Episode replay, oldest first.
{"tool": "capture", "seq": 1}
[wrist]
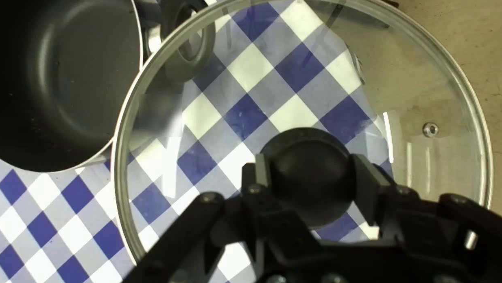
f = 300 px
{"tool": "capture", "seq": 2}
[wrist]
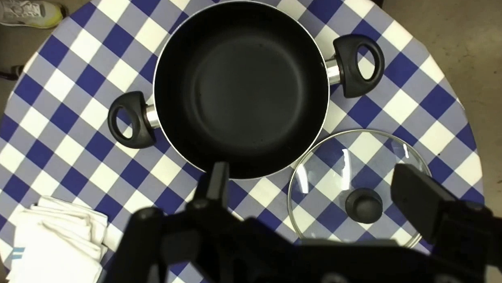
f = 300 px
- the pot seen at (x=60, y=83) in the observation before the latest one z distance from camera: 42.2 centimetres
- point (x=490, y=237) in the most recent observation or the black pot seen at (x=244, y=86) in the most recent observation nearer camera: point (x=490, y=237) in the most recent observation
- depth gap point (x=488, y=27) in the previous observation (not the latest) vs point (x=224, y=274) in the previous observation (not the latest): 55.6 centimetres
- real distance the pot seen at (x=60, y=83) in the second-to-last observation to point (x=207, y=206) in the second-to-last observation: 41.3 centimetres
